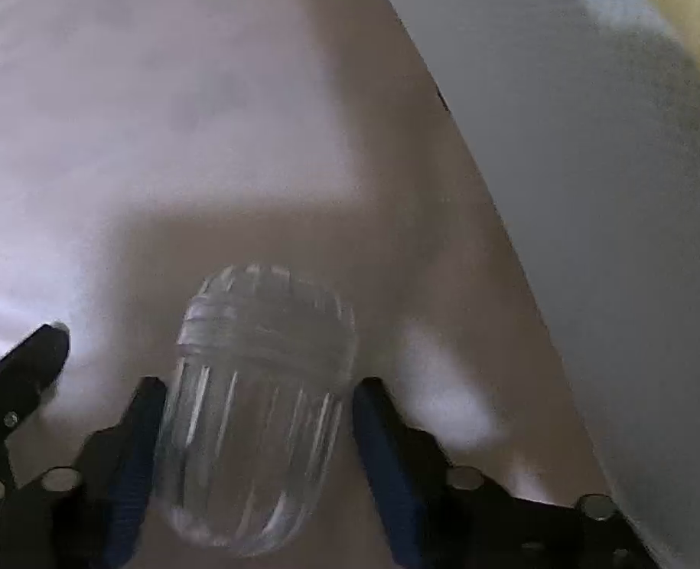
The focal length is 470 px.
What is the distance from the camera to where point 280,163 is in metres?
0.14

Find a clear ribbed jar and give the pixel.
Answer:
(257, 412)

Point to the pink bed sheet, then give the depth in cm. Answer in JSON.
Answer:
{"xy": [114, 82], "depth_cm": 16.1}

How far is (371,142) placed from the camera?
13.9cm

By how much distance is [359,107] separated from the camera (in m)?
0.15

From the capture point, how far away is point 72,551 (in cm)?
5.5

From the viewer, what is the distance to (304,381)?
0.10 metres

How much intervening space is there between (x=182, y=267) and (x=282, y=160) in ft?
0.15

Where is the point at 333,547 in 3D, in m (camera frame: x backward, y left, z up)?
(-0.094, 0.001, -0.060)

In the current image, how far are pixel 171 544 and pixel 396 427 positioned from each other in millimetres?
61

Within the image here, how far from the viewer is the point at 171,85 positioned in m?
0.16

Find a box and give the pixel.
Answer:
(611, 196)

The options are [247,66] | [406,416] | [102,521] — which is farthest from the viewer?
[247,66]

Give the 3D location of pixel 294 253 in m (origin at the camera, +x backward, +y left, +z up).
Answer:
(-0.125, 0.015, 0.008)

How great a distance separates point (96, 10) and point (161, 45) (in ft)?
0.23

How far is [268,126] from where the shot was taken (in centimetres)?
14.4

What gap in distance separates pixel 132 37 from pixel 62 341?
14.6 cm

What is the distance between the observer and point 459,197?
0.427 ft

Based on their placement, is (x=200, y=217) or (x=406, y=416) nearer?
(x=406, y=416)

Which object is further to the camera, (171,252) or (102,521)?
(171,252)
